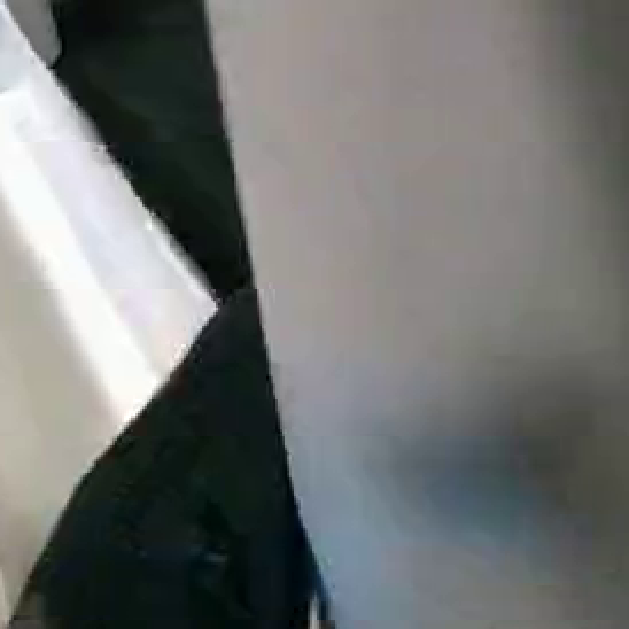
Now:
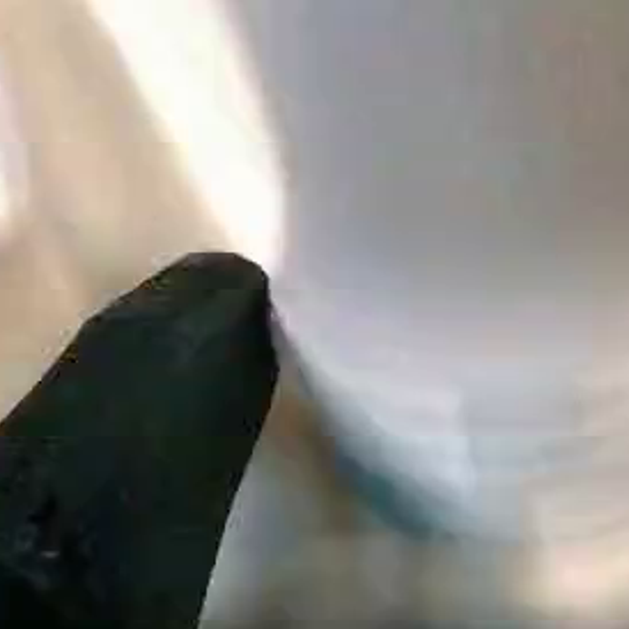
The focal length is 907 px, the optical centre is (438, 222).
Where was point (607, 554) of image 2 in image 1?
out of view
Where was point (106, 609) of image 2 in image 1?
on the gripper
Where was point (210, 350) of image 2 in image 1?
on the gripper
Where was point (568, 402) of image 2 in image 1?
out of view
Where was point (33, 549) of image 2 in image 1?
on the gripper
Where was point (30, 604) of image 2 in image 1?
on the gripper
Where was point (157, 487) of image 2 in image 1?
on the gripper
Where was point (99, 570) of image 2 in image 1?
on the gripper
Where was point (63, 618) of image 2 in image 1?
on the gripper
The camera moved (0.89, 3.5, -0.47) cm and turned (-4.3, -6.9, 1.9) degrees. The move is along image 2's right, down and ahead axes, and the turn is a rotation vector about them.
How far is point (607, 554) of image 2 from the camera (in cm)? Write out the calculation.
In image 1: out of view, so can't triangulate
Estimated depth: about 7.7 cm
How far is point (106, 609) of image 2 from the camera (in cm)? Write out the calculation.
In image 1: it moves with the camera, so can't triangulate
Estimated depth: about 5.7 cm
